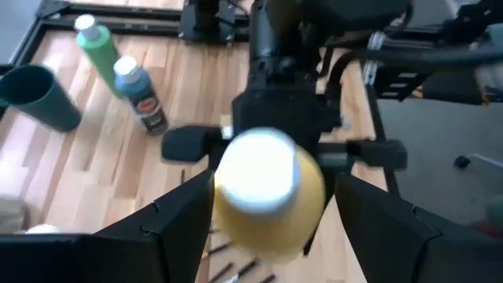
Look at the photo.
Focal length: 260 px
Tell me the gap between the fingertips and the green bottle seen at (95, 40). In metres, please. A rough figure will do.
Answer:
0.42 metres
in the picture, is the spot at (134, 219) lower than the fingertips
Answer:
yes
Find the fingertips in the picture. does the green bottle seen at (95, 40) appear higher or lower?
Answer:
higher
